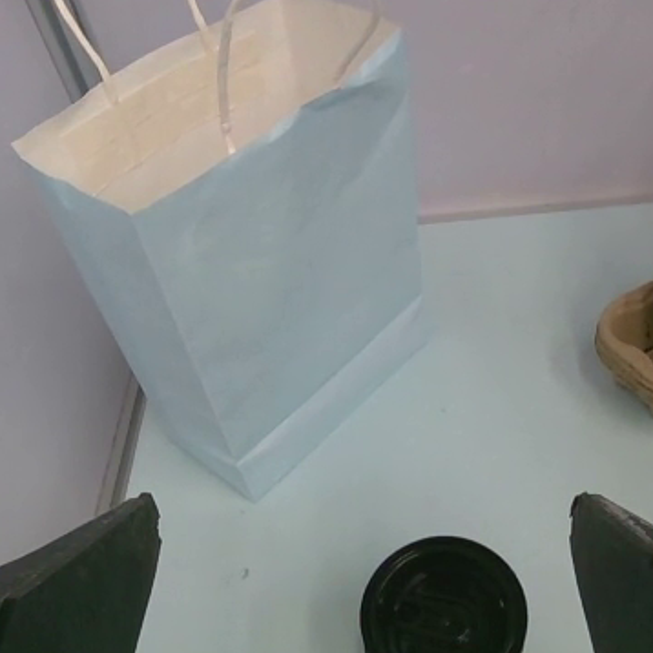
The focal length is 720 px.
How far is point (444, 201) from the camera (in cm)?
73.3
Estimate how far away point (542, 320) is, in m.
0.622
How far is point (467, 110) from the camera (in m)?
0.654
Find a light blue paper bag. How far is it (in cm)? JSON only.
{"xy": [230, 183], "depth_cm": 35.8}
